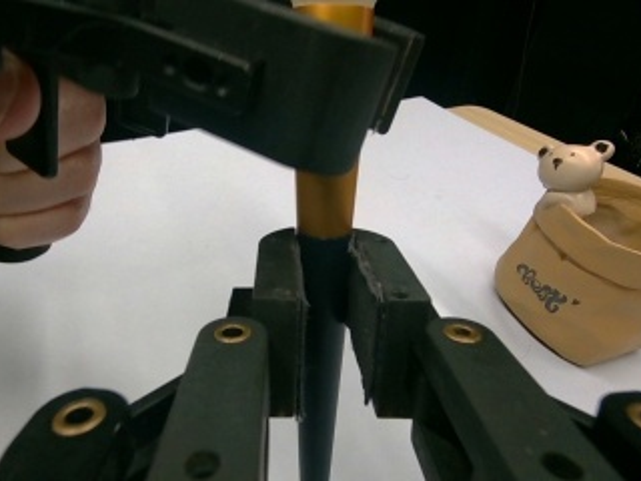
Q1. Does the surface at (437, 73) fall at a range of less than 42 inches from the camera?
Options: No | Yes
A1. No

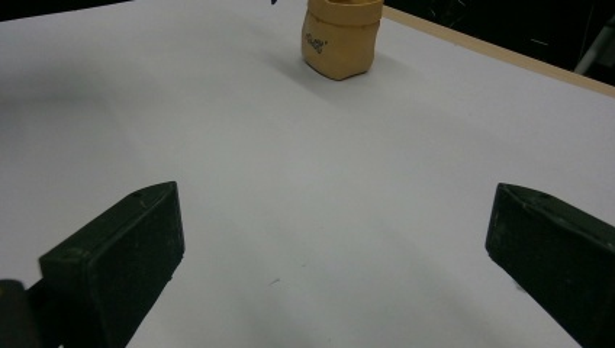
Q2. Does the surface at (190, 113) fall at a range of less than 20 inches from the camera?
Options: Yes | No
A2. Yes

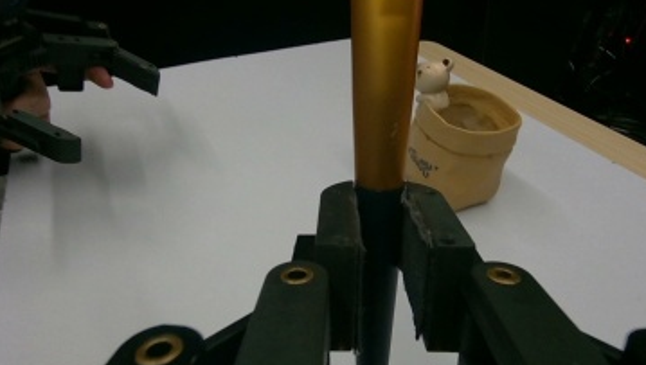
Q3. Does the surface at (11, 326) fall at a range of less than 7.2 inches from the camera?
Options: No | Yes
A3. No

